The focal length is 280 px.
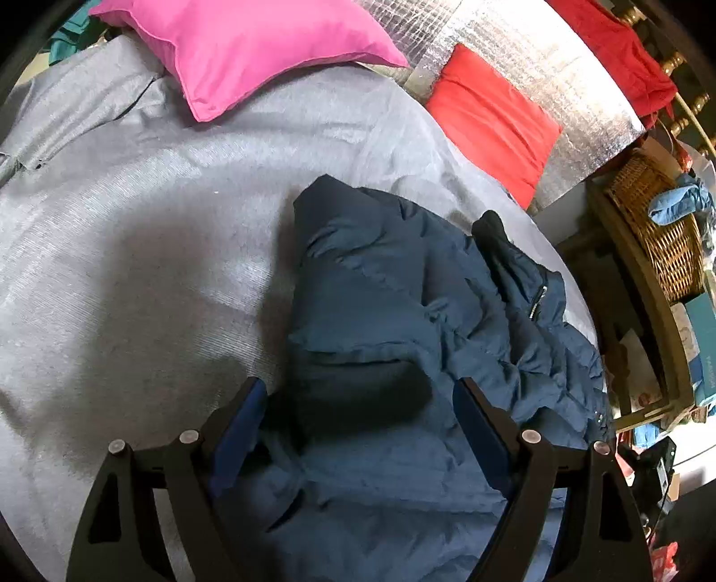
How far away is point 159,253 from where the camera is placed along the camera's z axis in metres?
0.14

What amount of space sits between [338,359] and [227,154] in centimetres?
20.1

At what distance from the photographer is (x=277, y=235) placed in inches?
7.38

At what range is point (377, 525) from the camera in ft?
0.36

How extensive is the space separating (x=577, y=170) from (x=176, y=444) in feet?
3.59

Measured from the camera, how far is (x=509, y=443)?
0.222 ft

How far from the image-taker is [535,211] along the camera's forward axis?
824 mm

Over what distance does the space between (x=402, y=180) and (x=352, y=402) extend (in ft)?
1.02

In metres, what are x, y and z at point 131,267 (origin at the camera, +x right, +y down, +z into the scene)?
(-0.136, -0.024, 0.123)

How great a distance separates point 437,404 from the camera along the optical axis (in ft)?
0.39

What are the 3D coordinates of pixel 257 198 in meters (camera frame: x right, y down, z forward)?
(-0.079, -0.085, 0.194)

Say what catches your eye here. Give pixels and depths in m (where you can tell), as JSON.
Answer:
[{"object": "grey bed cover", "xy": [134, 223], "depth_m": 0.132}, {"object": "silver foil sheet", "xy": [537, 58]}, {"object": "navy padded jacket", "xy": [402, 313], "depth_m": 0.131}, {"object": "pink pillow", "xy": [251, 49]}, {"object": "red pillow", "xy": [492, 120], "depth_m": 0.514}, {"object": "wicker basket", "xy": [673, 257]}]

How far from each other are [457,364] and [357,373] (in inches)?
2.37

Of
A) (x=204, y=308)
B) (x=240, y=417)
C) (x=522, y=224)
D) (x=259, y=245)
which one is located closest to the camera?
(x=240, y=417)

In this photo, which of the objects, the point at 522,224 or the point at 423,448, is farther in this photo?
the point at 522,224

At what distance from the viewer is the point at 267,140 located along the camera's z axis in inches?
8.67

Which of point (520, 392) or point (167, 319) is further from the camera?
point (520, 392)

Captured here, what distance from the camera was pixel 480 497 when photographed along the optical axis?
128 millimetres
